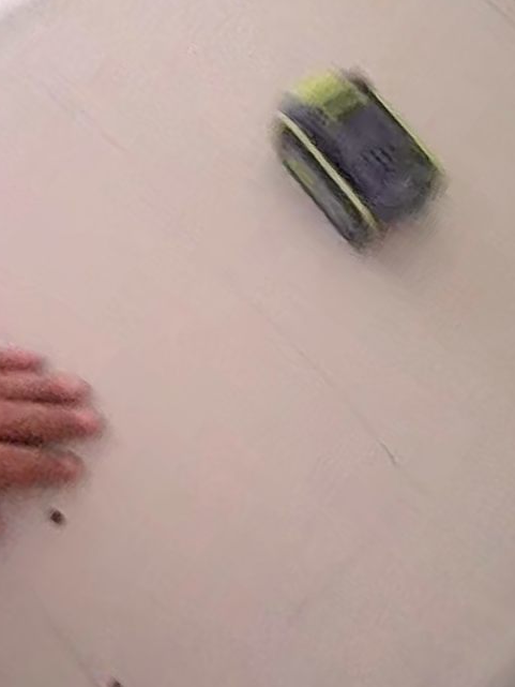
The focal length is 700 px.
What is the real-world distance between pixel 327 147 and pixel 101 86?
29.1cm

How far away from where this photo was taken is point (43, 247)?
0.715 m

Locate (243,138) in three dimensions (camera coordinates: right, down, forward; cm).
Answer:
(-1.5, -21.7, 73.3)

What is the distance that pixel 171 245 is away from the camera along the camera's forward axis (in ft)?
2.495

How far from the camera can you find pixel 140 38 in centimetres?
65.4

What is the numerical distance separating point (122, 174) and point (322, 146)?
0.297m

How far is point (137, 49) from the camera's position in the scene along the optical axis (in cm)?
65.9

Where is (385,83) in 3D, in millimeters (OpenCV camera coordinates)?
(130, -264, 702)

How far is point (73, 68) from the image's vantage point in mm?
642

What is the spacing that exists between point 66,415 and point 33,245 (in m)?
0.304

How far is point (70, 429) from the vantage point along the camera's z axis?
0.463 meters

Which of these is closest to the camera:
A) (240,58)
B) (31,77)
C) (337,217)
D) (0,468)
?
(0,468)

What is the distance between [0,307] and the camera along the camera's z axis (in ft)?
2.326

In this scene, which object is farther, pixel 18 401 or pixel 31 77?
pixel 31 77

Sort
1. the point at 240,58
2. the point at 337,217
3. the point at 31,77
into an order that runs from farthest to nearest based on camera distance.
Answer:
the point at 240,58, the point at 31,77, the point at 337,217

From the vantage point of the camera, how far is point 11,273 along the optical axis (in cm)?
70.7

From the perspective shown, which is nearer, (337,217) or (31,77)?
(337,217)

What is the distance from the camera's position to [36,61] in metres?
0.620

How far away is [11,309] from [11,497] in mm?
310

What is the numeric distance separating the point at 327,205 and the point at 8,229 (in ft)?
1.141

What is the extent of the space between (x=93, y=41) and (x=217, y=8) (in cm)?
12.2

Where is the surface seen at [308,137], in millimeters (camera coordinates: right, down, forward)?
(36, -145, 488)
